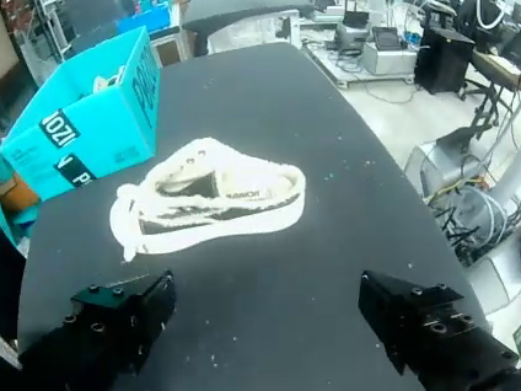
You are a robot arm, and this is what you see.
**To centre the shoebox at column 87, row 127 in a zoomed-in view, which direction should the image itself be dragged, left or right?**
right

**Of the sneaker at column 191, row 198 and the shoebox, how many sit further right in the photo than the shoebox: none or one?**
one

**Working up from the photo's lower edge, would the shoebox be met later than the sneaker?**
yes

**Would the sneaker have a bigger row number than the shoebox in an image array where row 0 is the top?**
yes

